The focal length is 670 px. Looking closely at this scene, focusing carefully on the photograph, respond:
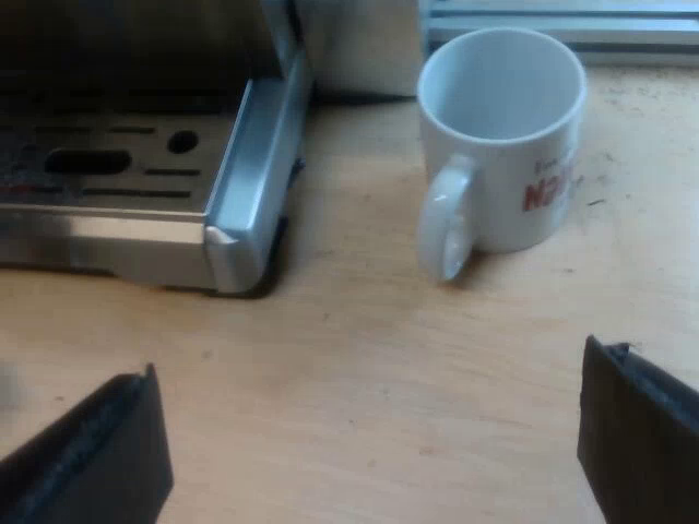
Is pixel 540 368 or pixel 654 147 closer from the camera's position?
pixel 540 368

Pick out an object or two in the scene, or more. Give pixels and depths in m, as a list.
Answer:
- white mug (502, 142): 0.308 m

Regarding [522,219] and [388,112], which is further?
[388,112]

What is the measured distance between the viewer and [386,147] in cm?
44.3

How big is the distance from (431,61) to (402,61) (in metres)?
0.10

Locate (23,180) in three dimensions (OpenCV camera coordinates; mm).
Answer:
(-196, -55, 393)

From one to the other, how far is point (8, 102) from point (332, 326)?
0.853 ft

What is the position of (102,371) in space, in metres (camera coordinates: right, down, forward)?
(-0.147, 0.056, 0.385)

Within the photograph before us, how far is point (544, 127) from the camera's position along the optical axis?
369 millimetres

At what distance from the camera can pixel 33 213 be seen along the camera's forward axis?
0.38 metres

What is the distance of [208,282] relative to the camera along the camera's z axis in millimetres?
378

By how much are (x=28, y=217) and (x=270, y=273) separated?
138 millimetres

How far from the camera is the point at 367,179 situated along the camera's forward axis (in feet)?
1.41

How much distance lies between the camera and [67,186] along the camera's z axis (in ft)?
1.26

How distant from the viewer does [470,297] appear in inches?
14.78

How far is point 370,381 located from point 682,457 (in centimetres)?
28.0

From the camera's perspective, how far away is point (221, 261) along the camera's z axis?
0.36m

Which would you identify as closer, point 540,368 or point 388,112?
point 540,368
